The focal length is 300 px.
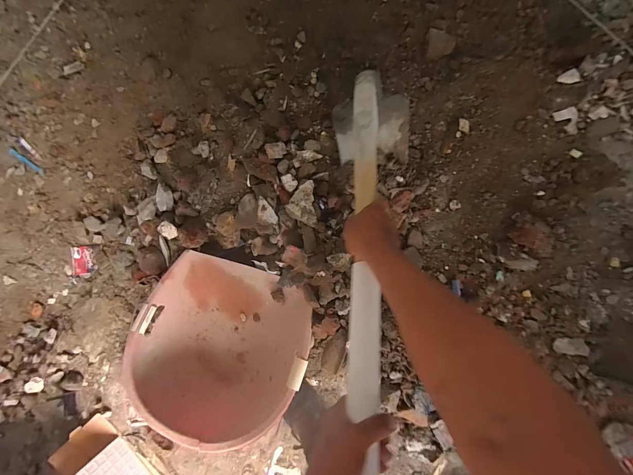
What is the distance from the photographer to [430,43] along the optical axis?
0.777 m

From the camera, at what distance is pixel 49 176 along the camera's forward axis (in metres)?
0.965

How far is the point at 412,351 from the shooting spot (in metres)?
0.285

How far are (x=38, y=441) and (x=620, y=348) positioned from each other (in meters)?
1.705

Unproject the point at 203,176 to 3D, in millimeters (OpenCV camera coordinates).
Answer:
(-325, -174, 853)

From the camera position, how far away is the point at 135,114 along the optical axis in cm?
92.7

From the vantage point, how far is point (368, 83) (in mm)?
572

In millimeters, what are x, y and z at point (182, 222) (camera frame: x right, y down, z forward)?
(-383, -42, 842)

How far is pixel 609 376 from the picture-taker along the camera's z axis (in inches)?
28.10

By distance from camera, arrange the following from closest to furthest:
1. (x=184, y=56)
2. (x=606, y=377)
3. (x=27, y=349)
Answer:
(x=606, y=377) < (x=184, y=56) < (x=27, y=349)

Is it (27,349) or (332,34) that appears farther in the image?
(27,349)

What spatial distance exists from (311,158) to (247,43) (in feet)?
1.299

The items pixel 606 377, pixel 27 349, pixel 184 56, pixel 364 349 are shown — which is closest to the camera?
pixel 364 349

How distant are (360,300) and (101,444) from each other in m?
0.954

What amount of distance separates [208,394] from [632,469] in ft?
3.335

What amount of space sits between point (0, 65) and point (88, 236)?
68.6 centimetres

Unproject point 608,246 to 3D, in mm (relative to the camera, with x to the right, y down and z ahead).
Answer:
(739, 23, 749)

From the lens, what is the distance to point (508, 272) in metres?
0.743

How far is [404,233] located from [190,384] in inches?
27.02

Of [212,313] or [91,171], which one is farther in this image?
[91,171]

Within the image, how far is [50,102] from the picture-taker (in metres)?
0.969

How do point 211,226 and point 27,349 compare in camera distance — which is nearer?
point 211,226

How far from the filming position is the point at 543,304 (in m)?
0.753
